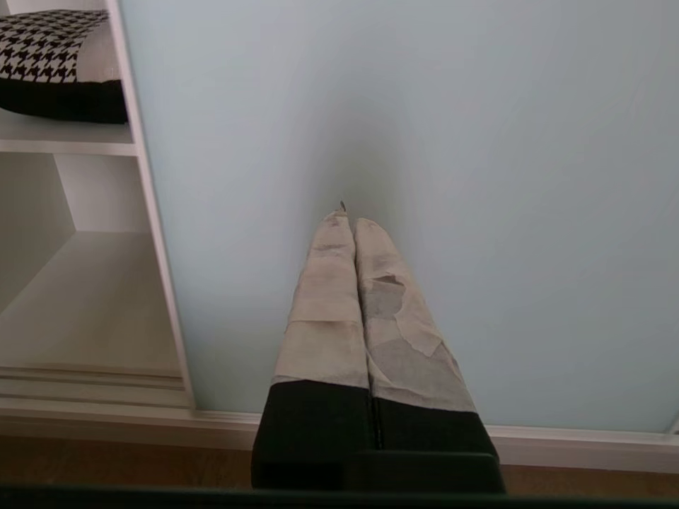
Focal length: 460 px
For this photo, is the point at column 472, row 274 or the point at column 37, row 268 closer to the camera? Answer: The point at column 472, row 274.
Which of these is closer to the viewer: the point at column 536, row 143 or the point at column 213, row 312? Answer: The point at column 536, row 143.
Which of the point at column 540, row 158 and the point at column 161, row 312 is the camera farther from? Answer: The point at column 161, row 312.
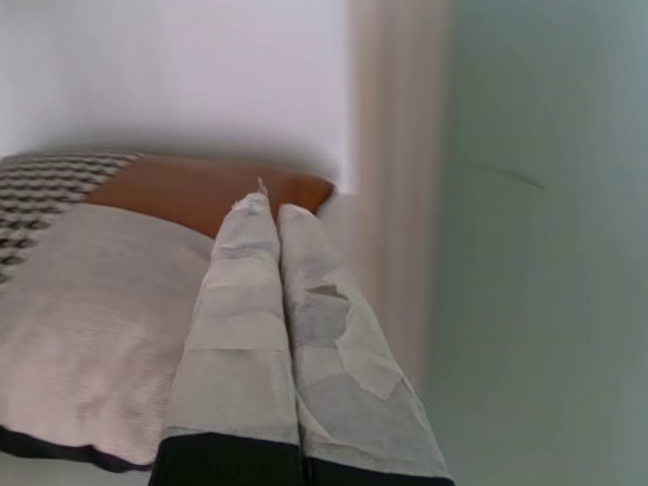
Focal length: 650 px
For this photo, is the point at column 173, row 154 or the point at column 159, row 175 closer to the camera? Answer: The point at column 159, row 175.
Which of these is closer to the viewer: the point at column 17, row 160 or the point at column 97, row 194? Answer: The point at column 97, row 194.
Which of the point at column 93, row 424 and the point at column 16, row 485 is the camera farther from? Answer: The point at column 16, row 485.
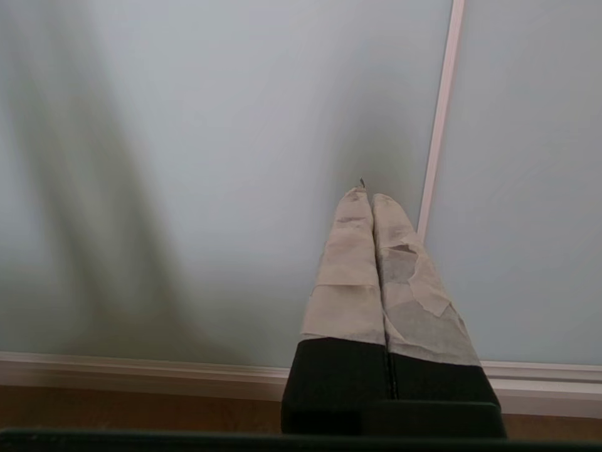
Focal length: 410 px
For this photo, is the point at column 193, row 66 or the point at column 239, row 292 closer to the camera? Answer: The point at column 193, row 66.
Which of these is closer to the viewer: the point at column 504, row 42 or the point at column 14, row 230? Answer: The point at column 504, row 42.
